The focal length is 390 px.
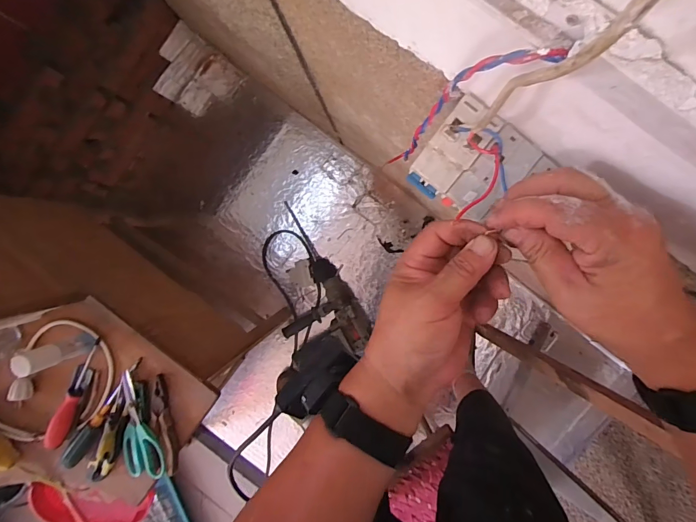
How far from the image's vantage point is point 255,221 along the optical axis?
3.737 feet

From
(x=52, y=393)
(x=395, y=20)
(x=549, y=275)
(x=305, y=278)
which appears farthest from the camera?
(x=305, y=278)

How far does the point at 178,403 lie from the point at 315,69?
0.579 metres

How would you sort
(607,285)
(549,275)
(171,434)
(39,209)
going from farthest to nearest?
(39,209)
(171,434)
(549,275)
(607,285)

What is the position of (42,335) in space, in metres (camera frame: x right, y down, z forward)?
(-0.519, 0.127, 0.688)

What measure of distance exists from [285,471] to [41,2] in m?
0.868

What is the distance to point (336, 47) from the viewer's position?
422 millimetres

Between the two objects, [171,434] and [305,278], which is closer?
[171,434]

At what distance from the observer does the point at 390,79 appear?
39.9 centimetres

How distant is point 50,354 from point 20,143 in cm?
53.3

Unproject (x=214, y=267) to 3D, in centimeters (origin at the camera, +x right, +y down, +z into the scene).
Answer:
(-40.1, 2.0, 120.8)

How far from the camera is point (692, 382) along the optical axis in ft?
0.735

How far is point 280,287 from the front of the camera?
45.42 inches

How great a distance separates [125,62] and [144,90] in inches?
3.90

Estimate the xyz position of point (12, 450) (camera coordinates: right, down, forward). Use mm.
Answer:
(-578, 328, 699)

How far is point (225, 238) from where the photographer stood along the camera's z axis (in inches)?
47.34

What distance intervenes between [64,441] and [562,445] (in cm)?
115.5

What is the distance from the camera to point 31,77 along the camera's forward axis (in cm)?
78.2

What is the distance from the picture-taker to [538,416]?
1.134 metres

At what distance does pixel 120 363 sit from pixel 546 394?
3.539ft

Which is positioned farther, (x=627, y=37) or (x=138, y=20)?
(x=138, y=20)

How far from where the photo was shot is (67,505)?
3.012ft

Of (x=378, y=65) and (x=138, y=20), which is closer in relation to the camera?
(x=378, y=65)
